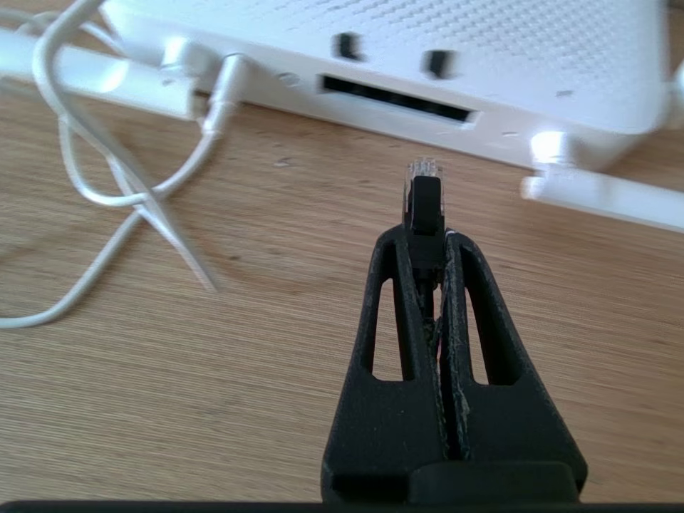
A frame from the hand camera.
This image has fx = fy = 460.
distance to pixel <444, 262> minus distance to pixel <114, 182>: -5.4 centimeters
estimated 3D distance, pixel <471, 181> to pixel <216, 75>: 9.9 centimeters
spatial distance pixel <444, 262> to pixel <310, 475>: 8.0 centimeters
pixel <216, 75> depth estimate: 16.4 centimeters
